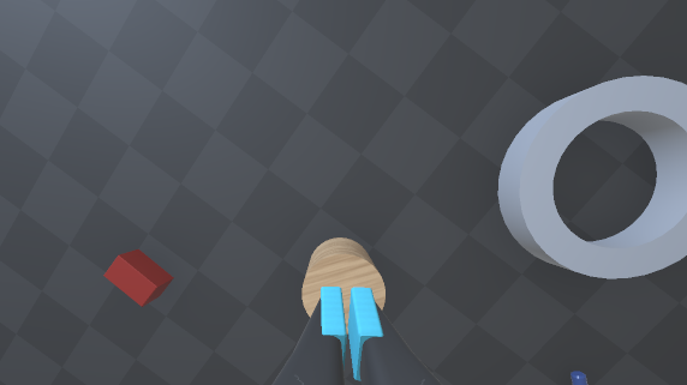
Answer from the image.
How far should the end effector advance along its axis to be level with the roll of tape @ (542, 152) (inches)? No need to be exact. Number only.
4
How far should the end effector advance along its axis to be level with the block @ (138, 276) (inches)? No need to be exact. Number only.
4
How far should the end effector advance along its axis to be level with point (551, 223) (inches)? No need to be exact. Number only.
4
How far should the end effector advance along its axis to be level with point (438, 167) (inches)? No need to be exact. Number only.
5
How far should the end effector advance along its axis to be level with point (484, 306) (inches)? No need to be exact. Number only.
4
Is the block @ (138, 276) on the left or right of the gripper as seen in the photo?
left
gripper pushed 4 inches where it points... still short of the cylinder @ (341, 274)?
no
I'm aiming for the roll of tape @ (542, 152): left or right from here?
right
